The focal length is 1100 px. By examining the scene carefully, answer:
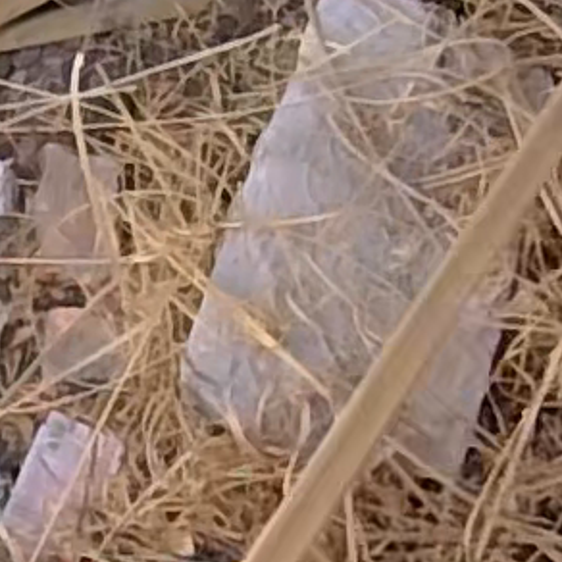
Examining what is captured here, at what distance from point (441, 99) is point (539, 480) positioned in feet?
0.87

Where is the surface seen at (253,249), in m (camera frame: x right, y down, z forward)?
(-0.019, -0.022, 0.752)

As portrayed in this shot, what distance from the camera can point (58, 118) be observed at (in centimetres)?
88.9

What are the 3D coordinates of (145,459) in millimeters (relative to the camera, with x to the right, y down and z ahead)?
(-91, 118, 753)

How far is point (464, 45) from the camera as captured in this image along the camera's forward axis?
811 mm

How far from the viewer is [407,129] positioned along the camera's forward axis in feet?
2.56

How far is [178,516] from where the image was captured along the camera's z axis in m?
0.72

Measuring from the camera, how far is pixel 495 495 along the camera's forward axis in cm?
72.4

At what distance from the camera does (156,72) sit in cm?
89.2

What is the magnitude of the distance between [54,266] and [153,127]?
134 mm

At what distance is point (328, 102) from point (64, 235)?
222 mm

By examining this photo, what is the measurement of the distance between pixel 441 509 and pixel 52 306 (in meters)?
0.31

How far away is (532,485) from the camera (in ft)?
2.44

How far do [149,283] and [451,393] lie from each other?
8.47 inches

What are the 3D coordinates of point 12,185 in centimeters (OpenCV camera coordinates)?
(-20.7, -7.3, 83.8)

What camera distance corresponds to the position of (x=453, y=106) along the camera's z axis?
2.583 ft

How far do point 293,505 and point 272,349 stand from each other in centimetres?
31.4

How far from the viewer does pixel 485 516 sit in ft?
2.40
